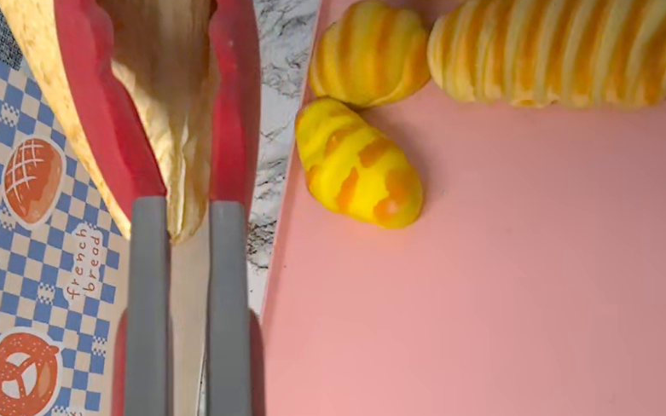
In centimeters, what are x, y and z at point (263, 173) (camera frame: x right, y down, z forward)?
(-6.3, -2.6, 49.6)

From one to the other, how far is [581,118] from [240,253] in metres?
0.35

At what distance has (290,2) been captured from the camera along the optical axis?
0.55 m

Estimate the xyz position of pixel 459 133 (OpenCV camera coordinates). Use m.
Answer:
(0.077, -0.043, 0.429)

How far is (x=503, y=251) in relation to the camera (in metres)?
0.39

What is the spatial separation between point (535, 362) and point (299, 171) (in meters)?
0.21

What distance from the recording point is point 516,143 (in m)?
0.41

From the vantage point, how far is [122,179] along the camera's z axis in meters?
0.10

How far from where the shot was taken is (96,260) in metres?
0.37

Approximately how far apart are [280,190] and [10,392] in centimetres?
25.9

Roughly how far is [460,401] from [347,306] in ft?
0.31

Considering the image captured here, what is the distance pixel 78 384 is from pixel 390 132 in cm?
27.9

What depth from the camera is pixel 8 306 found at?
1.011 ft

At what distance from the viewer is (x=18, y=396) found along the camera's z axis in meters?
0.30

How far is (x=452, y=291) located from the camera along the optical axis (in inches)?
15.34

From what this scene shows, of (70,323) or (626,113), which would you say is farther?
(626,113)

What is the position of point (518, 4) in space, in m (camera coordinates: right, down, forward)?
(0.101, -0.108, 0.399)

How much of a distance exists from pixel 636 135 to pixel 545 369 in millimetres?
133

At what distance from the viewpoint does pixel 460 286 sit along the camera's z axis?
15.32 inches
